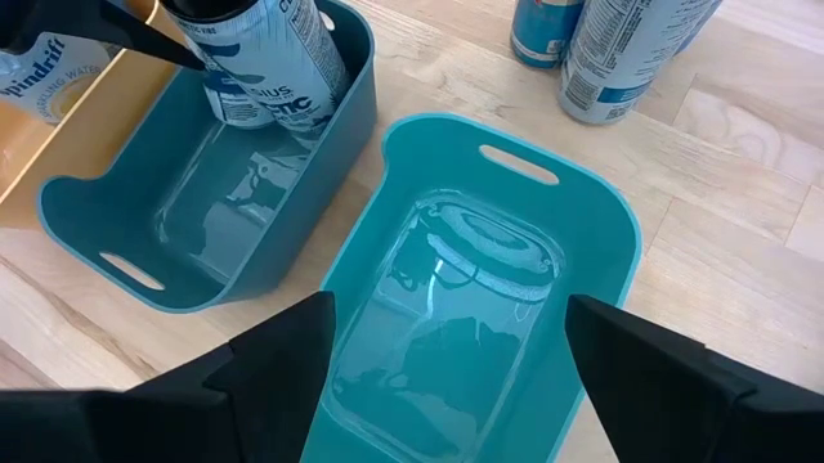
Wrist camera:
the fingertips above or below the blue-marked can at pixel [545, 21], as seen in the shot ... below
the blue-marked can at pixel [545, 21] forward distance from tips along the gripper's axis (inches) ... 7.8
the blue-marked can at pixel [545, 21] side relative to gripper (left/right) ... right
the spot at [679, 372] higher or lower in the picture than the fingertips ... lower
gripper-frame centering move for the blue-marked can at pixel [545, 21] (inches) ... right: 2.9 / up: 3.6
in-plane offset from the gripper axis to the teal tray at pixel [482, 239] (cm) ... right: 3.6 / down: 4.7
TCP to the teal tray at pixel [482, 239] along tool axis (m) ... 0.169
